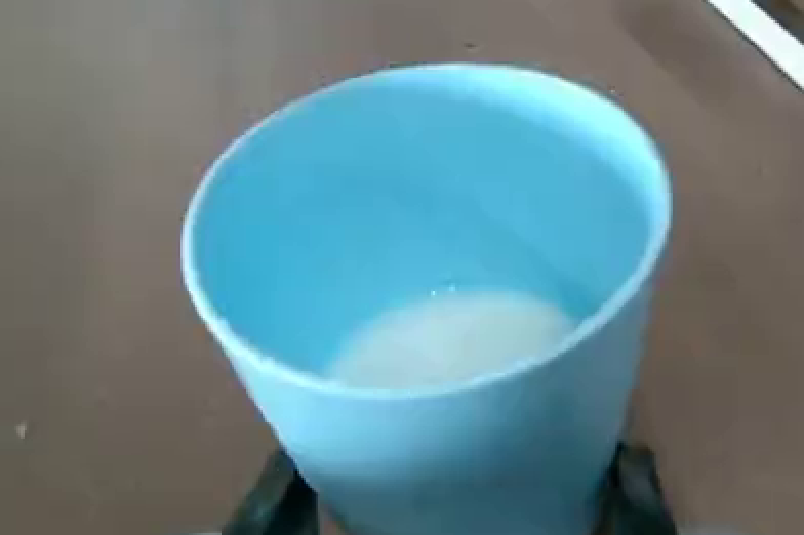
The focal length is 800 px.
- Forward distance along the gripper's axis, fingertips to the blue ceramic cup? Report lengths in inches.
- 0.4 in.
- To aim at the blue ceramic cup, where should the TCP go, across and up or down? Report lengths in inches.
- 0.3 in to the left; 1.1 in up.
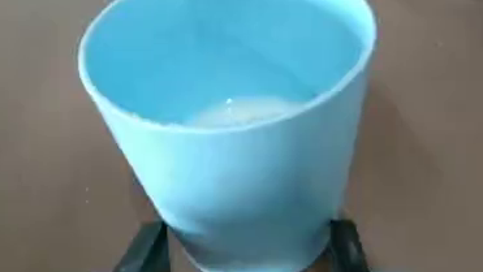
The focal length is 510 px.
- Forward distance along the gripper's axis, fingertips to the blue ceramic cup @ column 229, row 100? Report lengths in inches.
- 0.9 in.
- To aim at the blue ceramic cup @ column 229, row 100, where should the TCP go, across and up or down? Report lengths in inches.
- 0.3 in to the left; 1.5 in up.
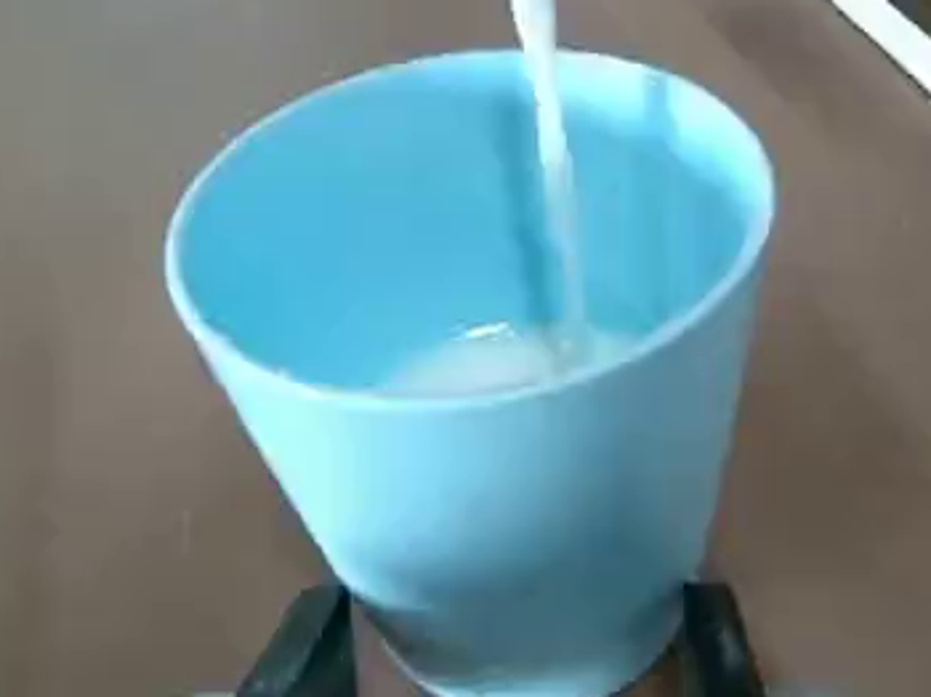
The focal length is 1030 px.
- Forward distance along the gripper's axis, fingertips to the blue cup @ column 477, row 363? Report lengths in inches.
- 0.9 in.
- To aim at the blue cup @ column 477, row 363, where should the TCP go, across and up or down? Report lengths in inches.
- 0.3 in to the left; 1.4 in up.
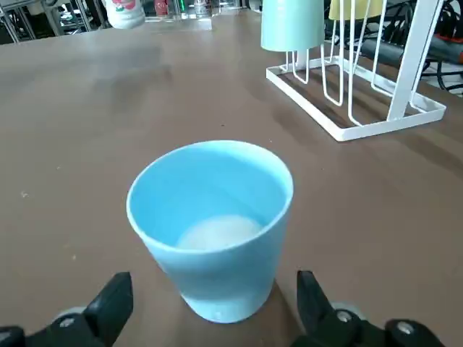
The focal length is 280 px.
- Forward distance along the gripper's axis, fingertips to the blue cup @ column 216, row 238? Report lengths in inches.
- 0.6 in.
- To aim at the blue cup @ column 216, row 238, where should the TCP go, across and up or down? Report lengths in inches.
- 0.0 in to the left; 0.6 in up.
